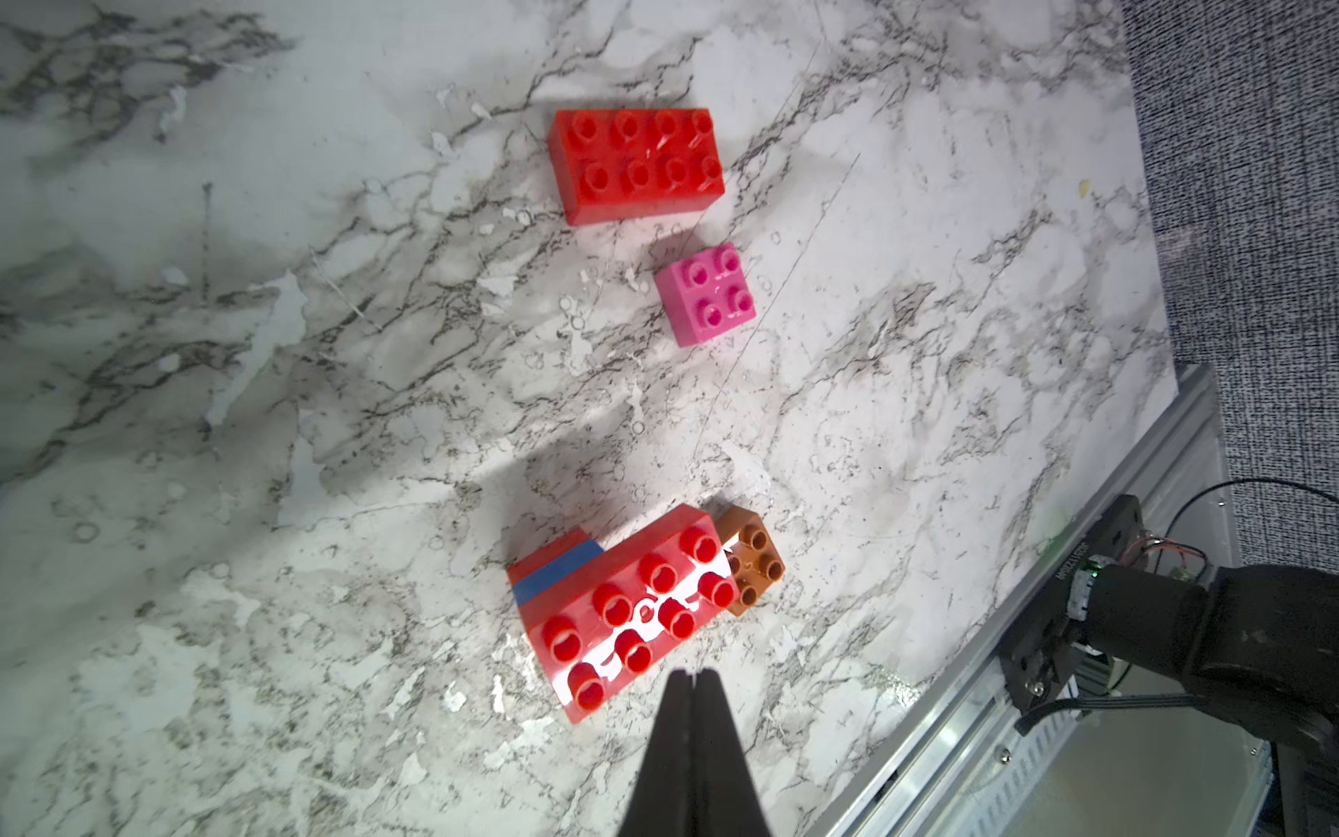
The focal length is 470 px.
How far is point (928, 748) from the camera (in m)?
0.291
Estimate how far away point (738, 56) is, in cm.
20.5
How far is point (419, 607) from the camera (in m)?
0.160
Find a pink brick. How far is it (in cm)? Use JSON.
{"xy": [704, 289], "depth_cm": 18.4}
